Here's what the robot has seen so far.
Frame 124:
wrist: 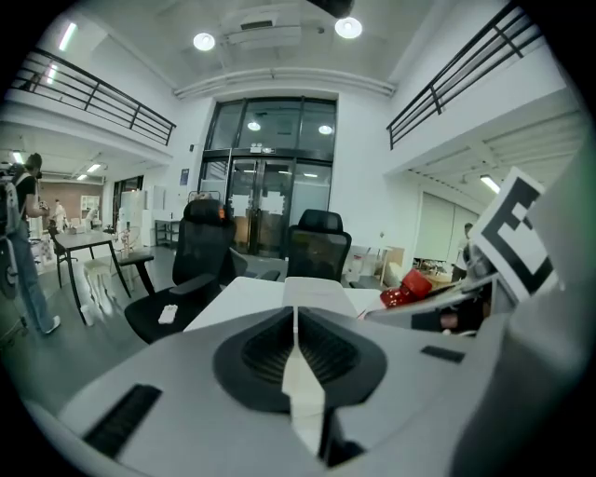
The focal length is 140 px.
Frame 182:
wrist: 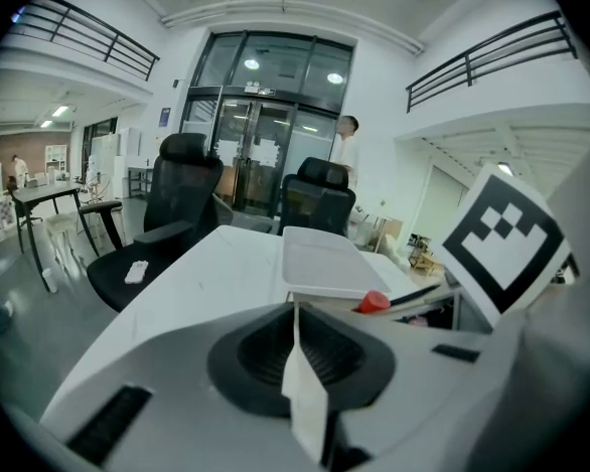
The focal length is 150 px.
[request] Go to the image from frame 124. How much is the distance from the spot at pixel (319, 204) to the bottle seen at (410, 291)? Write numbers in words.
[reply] eleven feet
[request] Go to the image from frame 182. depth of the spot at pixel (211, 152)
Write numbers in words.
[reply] nine feet
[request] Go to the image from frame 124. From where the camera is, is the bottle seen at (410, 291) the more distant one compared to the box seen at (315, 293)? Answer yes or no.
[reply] no
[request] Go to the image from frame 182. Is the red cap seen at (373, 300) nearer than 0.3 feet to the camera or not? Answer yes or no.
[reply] no
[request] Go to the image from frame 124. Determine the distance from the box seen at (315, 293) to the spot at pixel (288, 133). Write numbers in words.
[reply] thirteen feet
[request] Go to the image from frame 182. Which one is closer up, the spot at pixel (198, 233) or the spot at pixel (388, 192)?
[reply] the spot at pixel (198, 233)
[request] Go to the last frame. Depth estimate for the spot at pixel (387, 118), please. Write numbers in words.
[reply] eight feet
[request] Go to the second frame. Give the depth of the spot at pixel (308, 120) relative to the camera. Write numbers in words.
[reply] nine feet
